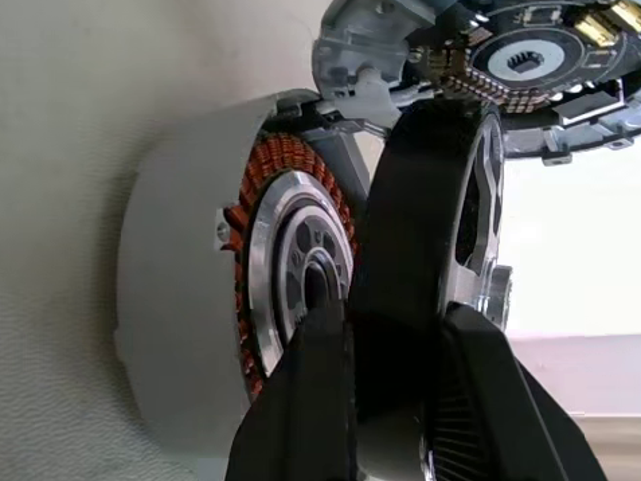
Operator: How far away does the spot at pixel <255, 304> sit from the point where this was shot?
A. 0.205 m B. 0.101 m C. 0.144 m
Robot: B.
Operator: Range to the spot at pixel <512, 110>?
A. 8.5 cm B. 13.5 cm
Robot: B.
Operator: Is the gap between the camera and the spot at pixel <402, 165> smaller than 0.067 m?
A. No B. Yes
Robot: A.
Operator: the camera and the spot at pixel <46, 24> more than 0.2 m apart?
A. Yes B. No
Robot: B.
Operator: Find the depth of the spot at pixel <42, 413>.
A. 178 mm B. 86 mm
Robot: B.
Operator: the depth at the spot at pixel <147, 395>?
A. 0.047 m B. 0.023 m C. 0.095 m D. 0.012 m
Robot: C.
